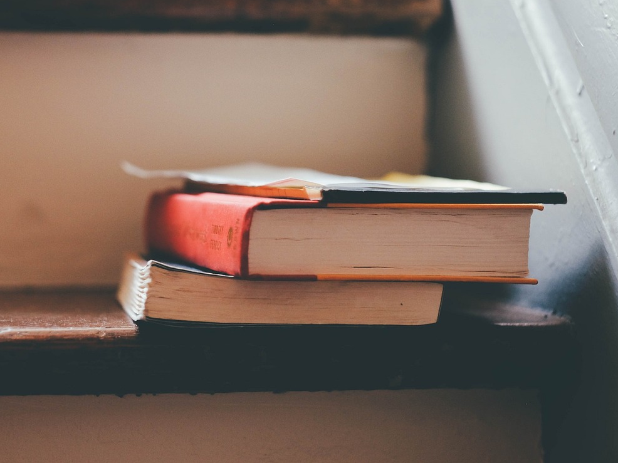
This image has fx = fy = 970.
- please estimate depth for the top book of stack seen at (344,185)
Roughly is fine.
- 0.47 metres.
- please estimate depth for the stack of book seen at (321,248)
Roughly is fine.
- 0.48 metres.
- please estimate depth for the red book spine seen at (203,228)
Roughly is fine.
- 0.51 metres.
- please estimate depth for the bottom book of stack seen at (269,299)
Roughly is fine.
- 0.48 metres.
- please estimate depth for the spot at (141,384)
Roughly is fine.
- 0.48 metres.
